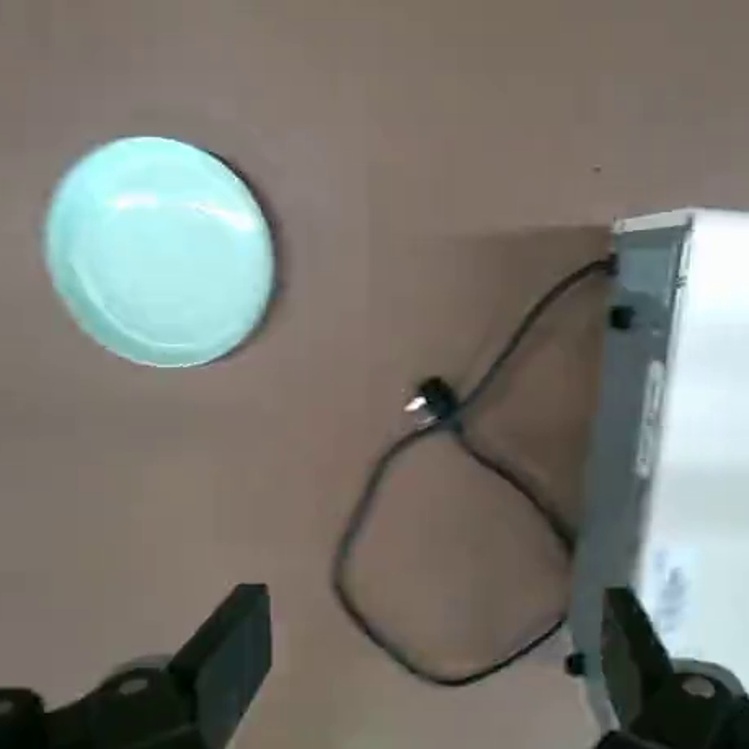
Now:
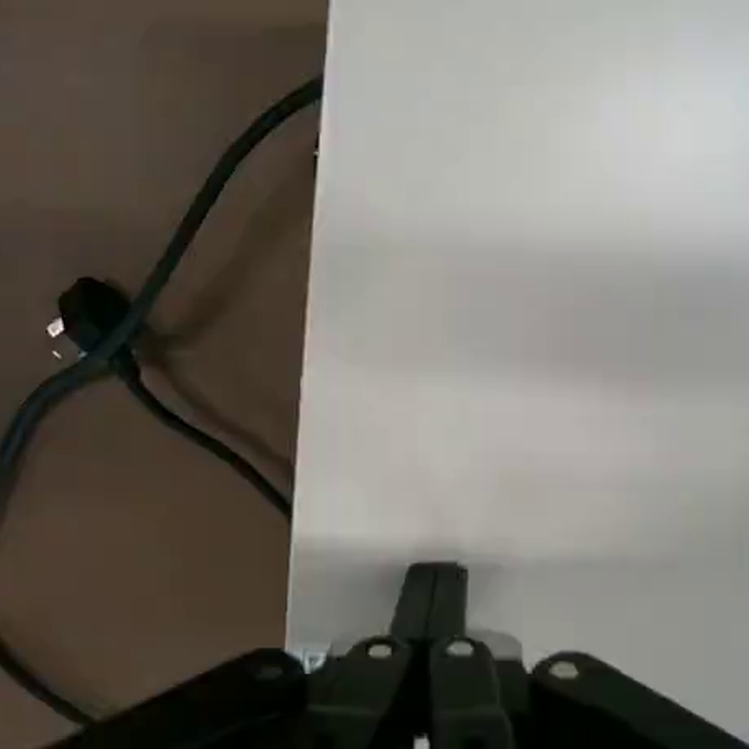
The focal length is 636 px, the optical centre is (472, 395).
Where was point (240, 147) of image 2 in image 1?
[546, 305]
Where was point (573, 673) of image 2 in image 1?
on the gripper
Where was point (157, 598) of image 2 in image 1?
[453, 578]
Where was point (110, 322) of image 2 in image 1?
[450, 402]
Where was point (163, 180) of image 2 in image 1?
[479, 318]
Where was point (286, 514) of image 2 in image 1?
[544, 519]
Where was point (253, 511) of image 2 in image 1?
[519, 519]
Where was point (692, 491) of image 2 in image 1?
out of view
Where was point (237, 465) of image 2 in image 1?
[519, 487]
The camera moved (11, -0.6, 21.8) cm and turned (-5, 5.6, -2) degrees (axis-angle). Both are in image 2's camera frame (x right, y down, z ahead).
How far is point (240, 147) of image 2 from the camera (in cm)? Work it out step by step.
Match in image 1: (546, 305)
Lens distortion: small
Corrected for the turn = (546, 305) rotated by (5, -5.6, 2) degrees = (488, 250)
Disparity in x = 488 - 240 = 248 px
Pixels from centre = 488 - 472 = 16 px
Depth = (focal length * move right - pixels from centre * move ahead) / disparity = (636 * 11 - 16 * 21.8) / 248 = (6996 - 348.8) / 248 = 6647.2 / 248 = 26.8 cm
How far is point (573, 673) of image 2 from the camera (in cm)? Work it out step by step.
Match in image 1: it moves with the camera, so can't triangulate
Estimated depth: about 10.0 cm
